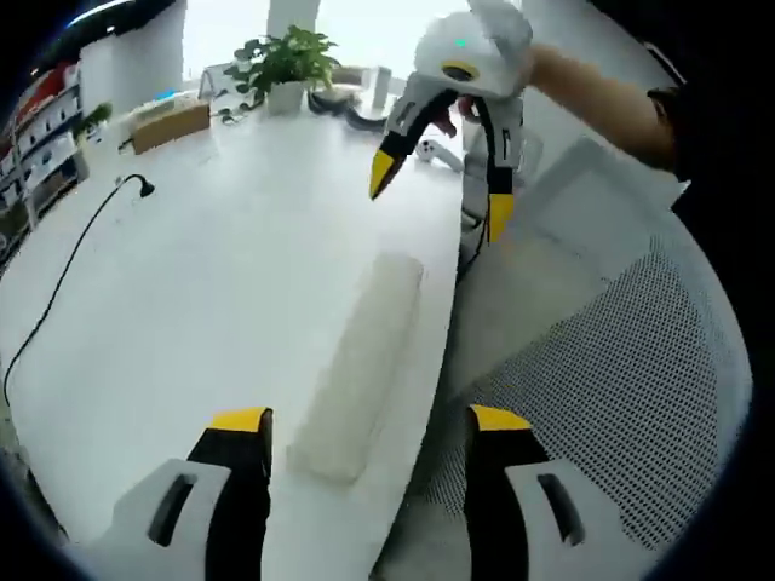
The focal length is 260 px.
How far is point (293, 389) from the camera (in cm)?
20.6
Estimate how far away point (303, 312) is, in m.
0.257
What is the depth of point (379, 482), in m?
0.169
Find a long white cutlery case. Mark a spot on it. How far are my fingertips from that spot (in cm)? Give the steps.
Where the fingertips would meet: at (372, 391), depth ≈ 12.4 cm
Long white cutlery case: at (357, 363), depth ≈ 23.5 cm
Forward = object depth - fingertip depth = 23.5 - 12.4 = 11.1 cm
Right of the fingertips ≈ -1.6 cm
Down from the fingertips ≈ 1.6 cm
Distance = sqrt(forward^2 + right^2 + down^2) = sqrt(11.1^2 + (-1.6)^2 + 1.6^2) = 11.3 cm
